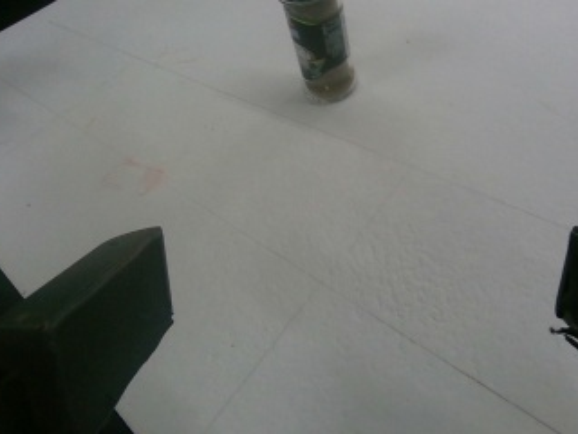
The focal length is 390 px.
Give the 3D distance separating the spice jar at pixel 320,49 and point 114,37. I need it in cm. Return JSON. -> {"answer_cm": 29.0}
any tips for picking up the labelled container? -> Close the jaws gently around its sides and keep it upright, as it may be breakable.
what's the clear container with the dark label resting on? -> It's standing on a white surface with thin lines across it.
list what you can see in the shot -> Dark gripper jaws, a spice container, a white lined surface
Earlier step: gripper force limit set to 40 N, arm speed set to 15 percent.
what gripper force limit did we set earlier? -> 40 N
How far from the camera would you say the spice jar at pixel 320,49 is? I need it in cm. Return JSON. -> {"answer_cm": 25.5}
Give the 3D distance separating point 479,313 and point 526,283. I need it in cm. Return JSON. -> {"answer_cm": 2.8}
